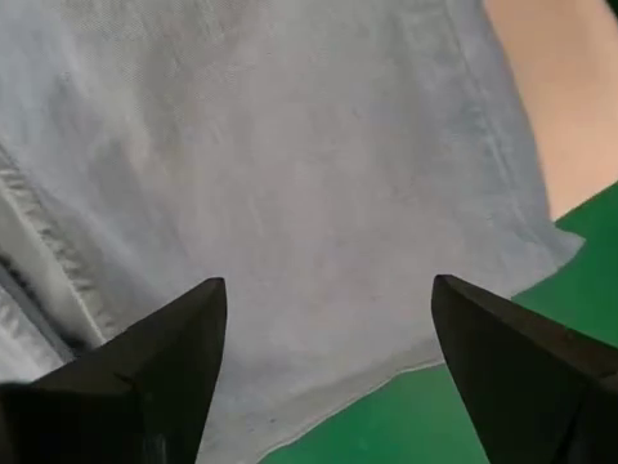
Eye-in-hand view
A string stretched from the point at (371, 438) to the point at (99, 157) would measure 20 cm.
The vector from the point at (40, 88) to the point at (157, 98) has a length of 5 cm.
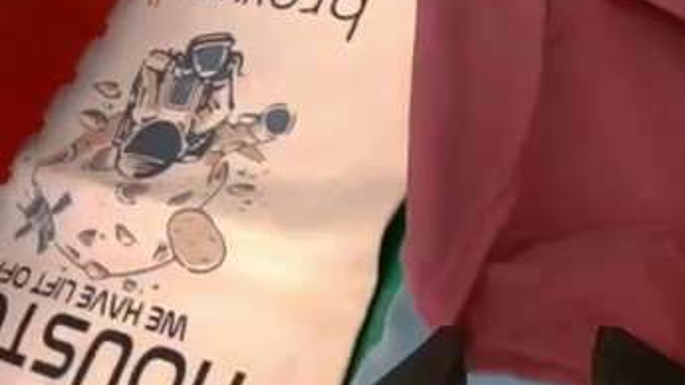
A string stretched from the point at (612, 378) to the point at (205, 102) would measure 31 cm.
The vector from the point at (640, 199) to the point at (4, 82) has a length of 31 cm.
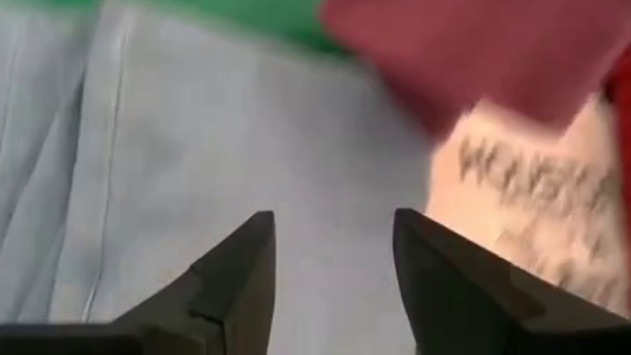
A string stretched from the point at (46, 284) to the point at (110, 216) would measure 4 cm.
The vector from the point at (338, 22) to the point at (252, 145) has a length of 8 cm.
